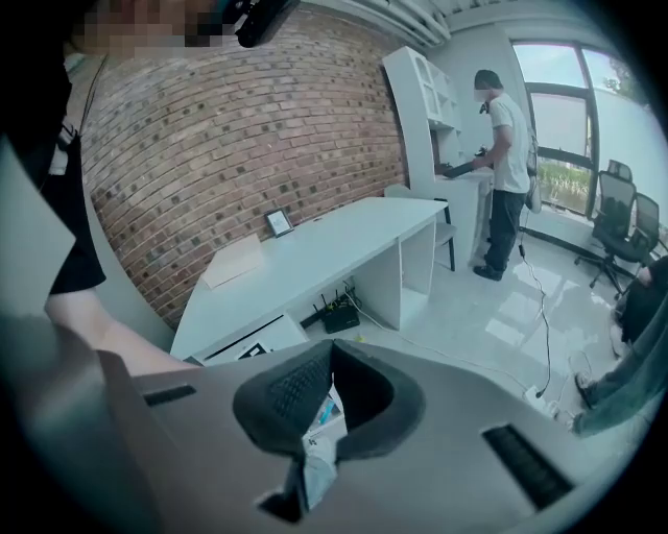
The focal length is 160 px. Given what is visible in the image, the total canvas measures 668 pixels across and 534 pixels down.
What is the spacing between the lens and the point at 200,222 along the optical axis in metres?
0.655

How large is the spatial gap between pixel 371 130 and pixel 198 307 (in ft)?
4.837

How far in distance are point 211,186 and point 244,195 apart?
180 millimetres

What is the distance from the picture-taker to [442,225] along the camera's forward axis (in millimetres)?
1076

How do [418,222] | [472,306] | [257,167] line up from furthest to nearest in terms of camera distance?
[472,306]
[257,167]
[418,222]

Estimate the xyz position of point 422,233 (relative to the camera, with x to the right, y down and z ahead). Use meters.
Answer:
(0.516, -0.159, 0.830)

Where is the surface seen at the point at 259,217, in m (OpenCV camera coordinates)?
(-0.405, -0.240, 0.812)

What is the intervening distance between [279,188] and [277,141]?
26.7cm

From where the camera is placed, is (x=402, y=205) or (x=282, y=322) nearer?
(x=282, y=322)

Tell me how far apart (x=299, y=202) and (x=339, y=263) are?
2.030 ft

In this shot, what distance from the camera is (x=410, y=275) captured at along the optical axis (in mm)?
1063

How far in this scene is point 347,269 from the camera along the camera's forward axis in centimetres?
43.4

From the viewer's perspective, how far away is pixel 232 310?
0.387 m

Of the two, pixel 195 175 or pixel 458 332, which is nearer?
pixel 195 175

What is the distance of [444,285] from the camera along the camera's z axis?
3.720 feet

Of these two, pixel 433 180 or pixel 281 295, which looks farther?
pixel 433 180

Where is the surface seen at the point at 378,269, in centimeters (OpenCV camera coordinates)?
(25.0, 4.9, 84.0)

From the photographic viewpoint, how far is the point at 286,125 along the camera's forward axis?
70.5 centimetres

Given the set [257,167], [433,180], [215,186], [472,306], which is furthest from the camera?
[433,180]

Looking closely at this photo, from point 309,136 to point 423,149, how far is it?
898 mm

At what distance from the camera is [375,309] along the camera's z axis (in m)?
1.086

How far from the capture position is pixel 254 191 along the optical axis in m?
0.753
